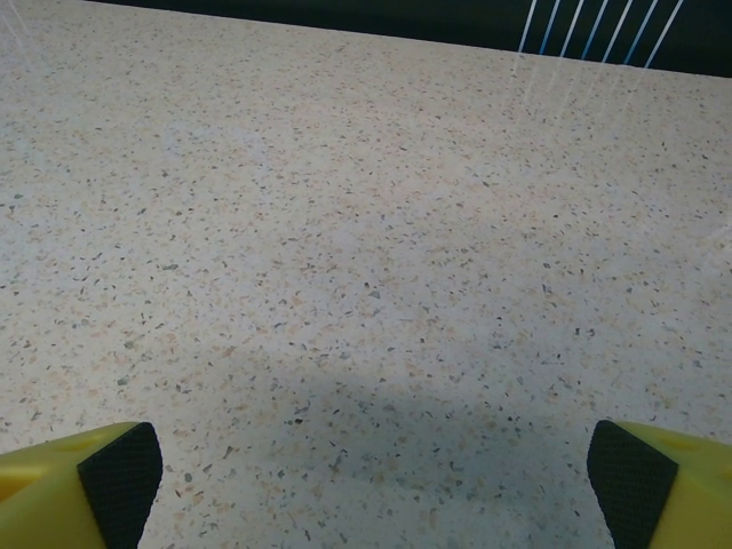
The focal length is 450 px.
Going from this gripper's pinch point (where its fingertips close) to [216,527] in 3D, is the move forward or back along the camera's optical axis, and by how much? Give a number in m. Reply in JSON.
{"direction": "forward", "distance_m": 0.057}

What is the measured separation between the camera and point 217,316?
0.665ft

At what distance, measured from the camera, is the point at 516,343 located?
0.200 meters

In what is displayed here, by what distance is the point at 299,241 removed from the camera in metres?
0.234

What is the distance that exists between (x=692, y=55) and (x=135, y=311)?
0.469 m

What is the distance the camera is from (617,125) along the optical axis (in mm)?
317

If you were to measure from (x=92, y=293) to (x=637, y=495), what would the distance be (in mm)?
222

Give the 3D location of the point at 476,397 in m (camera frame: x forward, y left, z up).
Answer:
(0.184, -0.045, -0.049)

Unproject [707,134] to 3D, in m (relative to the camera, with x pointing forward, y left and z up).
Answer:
(0.315, -0.241, 0.103)

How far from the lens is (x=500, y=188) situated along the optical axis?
0.267 m

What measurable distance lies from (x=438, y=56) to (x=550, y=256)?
22.3 centimetres

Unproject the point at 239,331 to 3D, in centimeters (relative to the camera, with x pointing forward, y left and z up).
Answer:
(19.9, 5.7, -2.3)

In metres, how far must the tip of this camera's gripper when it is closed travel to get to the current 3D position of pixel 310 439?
0.085

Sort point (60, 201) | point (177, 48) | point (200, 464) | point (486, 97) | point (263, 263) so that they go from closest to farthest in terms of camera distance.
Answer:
point (200, 464)
point (263, 263)
point (60, 201)
point (486, 97)
point (177, 48)

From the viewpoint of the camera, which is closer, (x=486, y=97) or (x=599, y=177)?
(x=599, y=177)

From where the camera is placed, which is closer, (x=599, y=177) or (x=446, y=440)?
(x=446, y=440)

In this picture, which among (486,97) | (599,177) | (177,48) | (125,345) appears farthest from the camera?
(177,48)

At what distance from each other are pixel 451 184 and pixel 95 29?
0.340 metres

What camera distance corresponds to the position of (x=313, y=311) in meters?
0.207

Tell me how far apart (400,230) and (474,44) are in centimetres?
26.0

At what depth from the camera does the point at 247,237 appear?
0.768 feet

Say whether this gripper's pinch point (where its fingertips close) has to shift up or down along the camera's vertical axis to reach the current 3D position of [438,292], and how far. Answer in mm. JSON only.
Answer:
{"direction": "up", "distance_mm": 28}

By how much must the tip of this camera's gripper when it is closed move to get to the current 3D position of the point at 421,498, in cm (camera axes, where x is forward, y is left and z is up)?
(6.6, -1.8, -4.3)

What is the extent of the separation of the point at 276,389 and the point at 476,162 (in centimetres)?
18.7

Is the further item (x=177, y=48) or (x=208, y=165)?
(x=177, y=48)

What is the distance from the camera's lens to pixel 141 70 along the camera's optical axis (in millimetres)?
338

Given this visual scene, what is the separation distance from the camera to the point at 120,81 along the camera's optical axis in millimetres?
326
